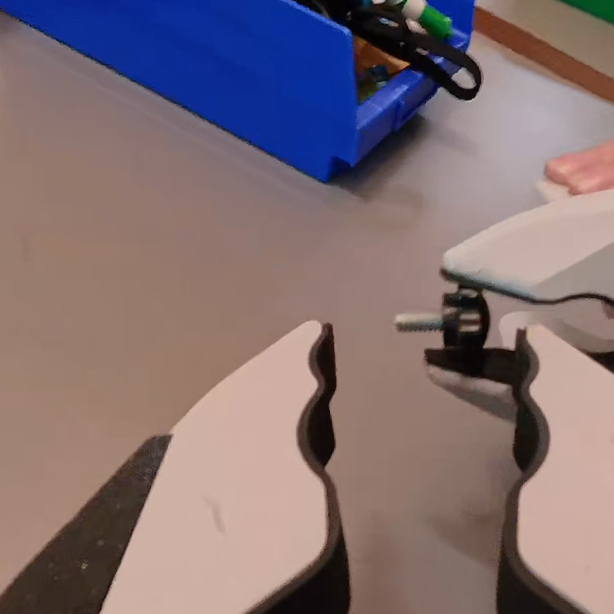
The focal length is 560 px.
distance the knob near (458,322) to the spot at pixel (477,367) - 1.6 cm
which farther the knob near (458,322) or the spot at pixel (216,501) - the knob near (458,322)
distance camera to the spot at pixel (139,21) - 39.5 cm
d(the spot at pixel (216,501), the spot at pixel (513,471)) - 22.3 cm
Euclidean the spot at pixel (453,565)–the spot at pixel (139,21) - 36.4 cm
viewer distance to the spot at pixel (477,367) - 13.6 cm
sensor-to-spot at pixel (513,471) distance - 26.2 cm
